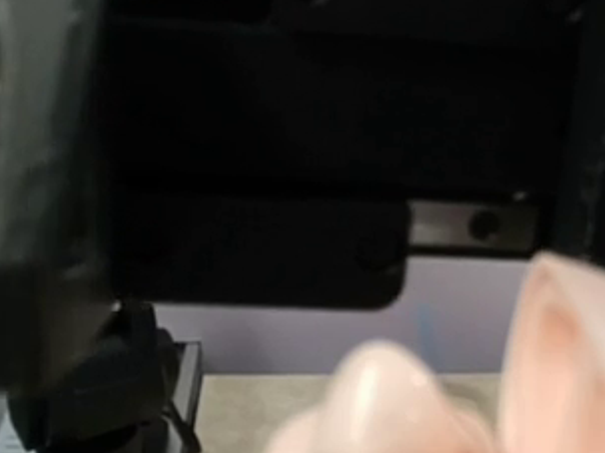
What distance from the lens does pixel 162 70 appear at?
15.7 centimetres

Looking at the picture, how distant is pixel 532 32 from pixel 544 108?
16 mm

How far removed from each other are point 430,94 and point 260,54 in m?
0.028

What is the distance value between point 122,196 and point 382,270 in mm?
44

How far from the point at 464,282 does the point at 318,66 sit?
65.3 centimetres

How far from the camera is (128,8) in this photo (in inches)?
6.44

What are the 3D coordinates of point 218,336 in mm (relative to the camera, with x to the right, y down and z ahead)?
(-67, 88, 814)

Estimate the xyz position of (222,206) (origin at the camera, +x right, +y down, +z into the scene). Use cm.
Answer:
(-1.3, -0.3, 16.3)

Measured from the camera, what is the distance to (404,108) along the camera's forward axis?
0.160 metres

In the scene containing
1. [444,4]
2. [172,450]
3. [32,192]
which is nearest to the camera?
[32,192]

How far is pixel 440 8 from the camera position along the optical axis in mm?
149

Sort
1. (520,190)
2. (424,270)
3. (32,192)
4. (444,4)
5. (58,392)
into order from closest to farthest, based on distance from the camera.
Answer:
(32,192) < (444,4) < (520,190) < (58,392) < (424,270)

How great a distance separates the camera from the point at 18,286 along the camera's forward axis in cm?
8.9

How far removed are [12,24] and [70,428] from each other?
0.440 metres

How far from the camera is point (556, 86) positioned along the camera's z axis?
0.160m

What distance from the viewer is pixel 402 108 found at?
0.160m

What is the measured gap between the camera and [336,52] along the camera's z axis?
0.155 meters

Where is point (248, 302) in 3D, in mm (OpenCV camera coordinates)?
(-9, 13, 172)

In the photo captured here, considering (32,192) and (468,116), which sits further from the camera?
(468,116)

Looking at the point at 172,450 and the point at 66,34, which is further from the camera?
the point at 172,450

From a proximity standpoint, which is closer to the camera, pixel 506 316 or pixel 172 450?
pixel 172 450

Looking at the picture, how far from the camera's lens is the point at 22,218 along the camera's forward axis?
9.2 centimetres

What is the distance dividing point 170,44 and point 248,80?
0.52 inches
